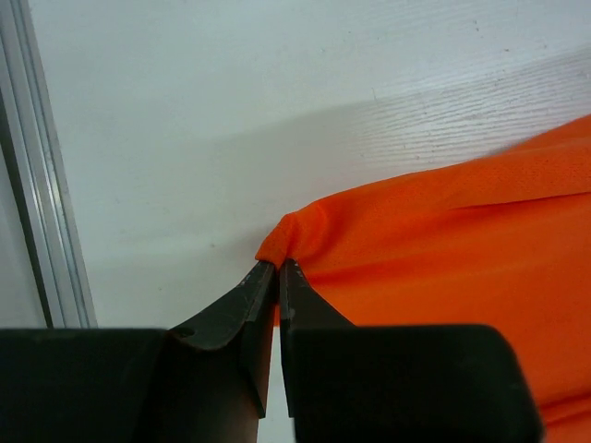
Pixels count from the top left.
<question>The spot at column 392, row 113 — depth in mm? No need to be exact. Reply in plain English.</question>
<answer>The camera is 240 mm from the spot at column 392, row 113.</answer>
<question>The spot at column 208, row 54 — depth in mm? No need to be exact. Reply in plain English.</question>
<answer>The camera is 248 mm from the spot at column 208, row 54.</answer>
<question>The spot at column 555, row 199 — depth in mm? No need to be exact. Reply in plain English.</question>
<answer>The camera is 215 mm from the spot at column 555, row 199.</answer>
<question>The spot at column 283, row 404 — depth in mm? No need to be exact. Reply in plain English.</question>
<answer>The camera is 267 mm from the spot at column 283, row 404.</answer>
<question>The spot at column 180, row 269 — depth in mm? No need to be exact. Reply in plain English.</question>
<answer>The camera is 265 mm from the spot at column 180, row 269.</answer>
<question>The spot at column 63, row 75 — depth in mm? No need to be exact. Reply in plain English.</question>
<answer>The camera is 258 mm from the spot at column 63, row 75.</answer>
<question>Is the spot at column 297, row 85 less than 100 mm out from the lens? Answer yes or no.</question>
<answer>No</answer>
